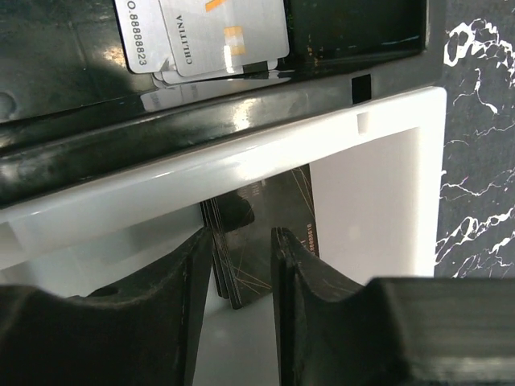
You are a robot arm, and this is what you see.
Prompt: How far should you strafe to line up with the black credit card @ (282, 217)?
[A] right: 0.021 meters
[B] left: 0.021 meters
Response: A

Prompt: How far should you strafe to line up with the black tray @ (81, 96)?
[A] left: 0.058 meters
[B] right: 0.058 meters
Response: A

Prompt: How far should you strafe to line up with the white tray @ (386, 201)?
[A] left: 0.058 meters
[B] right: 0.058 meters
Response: B

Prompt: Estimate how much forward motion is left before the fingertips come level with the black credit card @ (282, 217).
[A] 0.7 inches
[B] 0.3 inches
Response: A

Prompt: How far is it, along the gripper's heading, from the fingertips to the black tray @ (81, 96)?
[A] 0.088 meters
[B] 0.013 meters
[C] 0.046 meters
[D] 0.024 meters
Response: D

